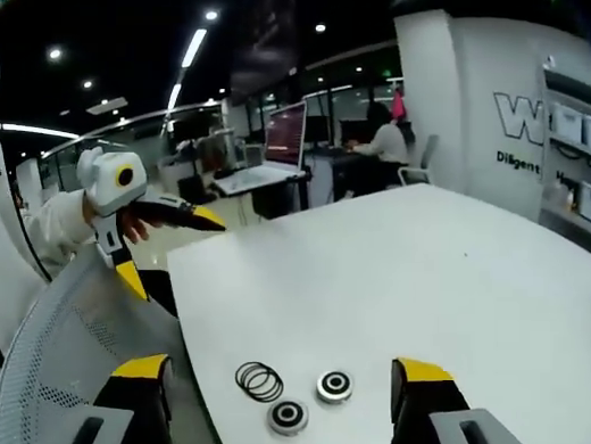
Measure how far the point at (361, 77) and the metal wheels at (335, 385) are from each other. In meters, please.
Roughly 4.043 m.
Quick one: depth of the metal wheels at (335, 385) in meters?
Roughly 0.211 m.
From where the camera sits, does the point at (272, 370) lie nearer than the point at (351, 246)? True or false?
True.
